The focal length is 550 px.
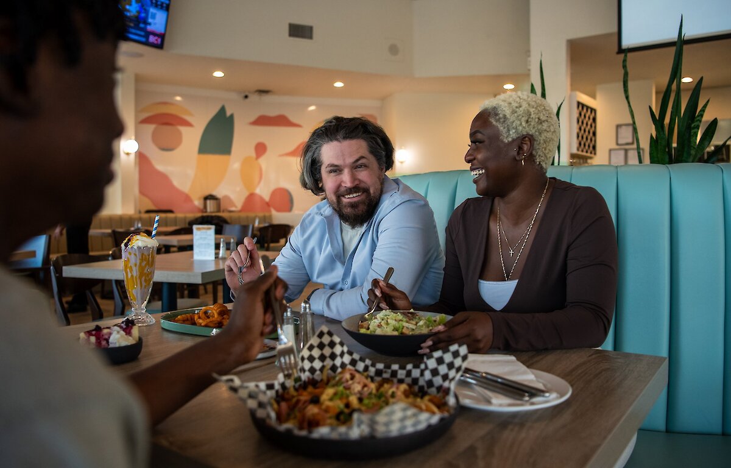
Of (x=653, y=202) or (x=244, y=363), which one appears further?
(x=653, y=202)

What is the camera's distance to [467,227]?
186cm

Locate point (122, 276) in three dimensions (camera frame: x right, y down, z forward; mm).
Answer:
(-1146, 199, 2574)

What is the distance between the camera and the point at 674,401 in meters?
1.70

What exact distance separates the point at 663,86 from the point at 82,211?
10.8 metres

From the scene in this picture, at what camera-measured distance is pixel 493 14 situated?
28.8 ft

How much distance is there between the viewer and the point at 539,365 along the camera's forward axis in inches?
42.7

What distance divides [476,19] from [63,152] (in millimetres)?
9315

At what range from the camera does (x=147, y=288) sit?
1.57m

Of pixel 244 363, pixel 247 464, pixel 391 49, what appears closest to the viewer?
pixel 247 464

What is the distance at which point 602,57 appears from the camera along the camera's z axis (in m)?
7.75

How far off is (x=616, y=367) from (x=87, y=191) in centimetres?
99

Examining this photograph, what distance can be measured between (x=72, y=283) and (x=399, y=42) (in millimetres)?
7053

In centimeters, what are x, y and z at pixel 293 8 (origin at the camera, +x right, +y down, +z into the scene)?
(-108, -337, 820)

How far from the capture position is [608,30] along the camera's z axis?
6699 millimetres

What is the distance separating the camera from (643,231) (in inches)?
71.7

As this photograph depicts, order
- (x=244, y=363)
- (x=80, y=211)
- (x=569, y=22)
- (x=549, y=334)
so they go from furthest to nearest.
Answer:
(x=569, y=22), (x=549, y=334), (x=244, y=363), (x=80, y=211)

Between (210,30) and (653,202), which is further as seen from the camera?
(210,30)

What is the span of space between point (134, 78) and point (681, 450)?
9.01 metres

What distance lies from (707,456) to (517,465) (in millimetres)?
1077

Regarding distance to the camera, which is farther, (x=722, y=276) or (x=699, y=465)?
(x=722, y=276)

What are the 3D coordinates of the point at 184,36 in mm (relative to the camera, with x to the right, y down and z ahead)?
(-2466, -2699, 7465)

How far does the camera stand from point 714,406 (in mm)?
1660
